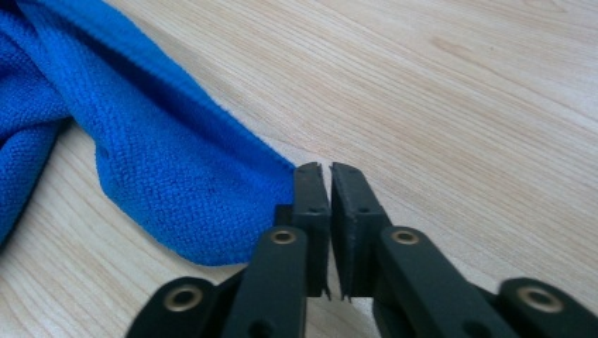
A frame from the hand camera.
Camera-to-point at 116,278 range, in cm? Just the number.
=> 12
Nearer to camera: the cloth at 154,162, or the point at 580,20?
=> cloth at 154,162
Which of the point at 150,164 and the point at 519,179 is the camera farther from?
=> point at 519,179
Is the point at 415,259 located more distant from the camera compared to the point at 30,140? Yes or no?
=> No
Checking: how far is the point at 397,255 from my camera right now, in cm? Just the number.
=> 6
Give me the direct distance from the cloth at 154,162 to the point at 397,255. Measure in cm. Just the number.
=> 8
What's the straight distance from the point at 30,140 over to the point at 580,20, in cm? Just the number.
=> 28
